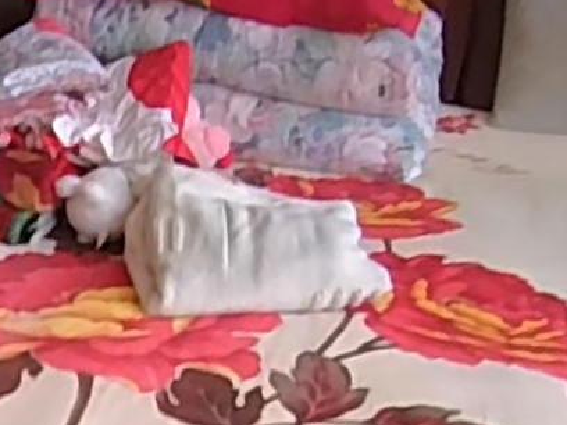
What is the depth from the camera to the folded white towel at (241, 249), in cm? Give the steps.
Opposite edges: (127, 272), (388, 272)
Physical span across the view ~ 34.4 cm
Span in pixels = 388 - 127 = 261 px
Focal length ~ 990 px
Depth = focal length * physical span / span in pixels = 990 * 34.4 / 261 = 130.5 cm
